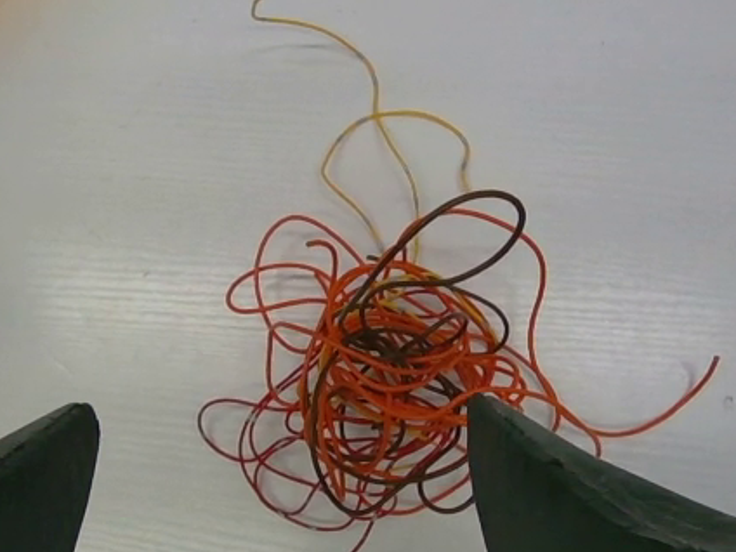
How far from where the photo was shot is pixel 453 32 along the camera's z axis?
1.029ft

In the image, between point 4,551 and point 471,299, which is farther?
point 471,299

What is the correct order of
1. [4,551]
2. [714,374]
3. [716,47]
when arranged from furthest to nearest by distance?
[716,47], [714,374], [4,551]

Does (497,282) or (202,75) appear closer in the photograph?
(497,282)

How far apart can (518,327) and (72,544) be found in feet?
0.681

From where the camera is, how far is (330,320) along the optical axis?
257 mm

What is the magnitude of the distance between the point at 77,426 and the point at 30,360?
0.646ft

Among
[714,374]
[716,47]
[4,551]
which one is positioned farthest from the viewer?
[716,47]

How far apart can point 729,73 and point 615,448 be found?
0.163 m

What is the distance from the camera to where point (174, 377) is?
295 millimetres

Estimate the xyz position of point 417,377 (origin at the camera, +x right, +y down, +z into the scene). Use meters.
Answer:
(0.018, 0.038, 0.256)

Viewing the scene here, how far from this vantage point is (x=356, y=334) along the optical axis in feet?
0.841

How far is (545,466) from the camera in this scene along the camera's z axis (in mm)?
103

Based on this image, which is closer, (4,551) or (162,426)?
(4,551)

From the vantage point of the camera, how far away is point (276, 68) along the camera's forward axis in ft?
1.035

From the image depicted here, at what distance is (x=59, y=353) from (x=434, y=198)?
0.181 metres

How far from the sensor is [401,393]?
254 mm

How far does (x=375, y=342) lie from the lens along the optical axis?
25.9 centimetres

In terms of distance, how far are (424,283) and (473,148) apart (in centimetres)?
6.9

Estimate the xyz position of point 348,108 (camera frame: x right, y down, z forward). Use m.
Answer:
(-0.009, -0.074, 0.311)

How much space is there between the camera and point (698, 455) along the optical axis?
0.918 ft

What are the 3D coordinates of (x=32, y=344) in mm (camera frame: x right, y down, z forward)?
(-154, 31, 300)

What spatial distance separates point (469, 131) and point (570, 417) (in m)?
0.128
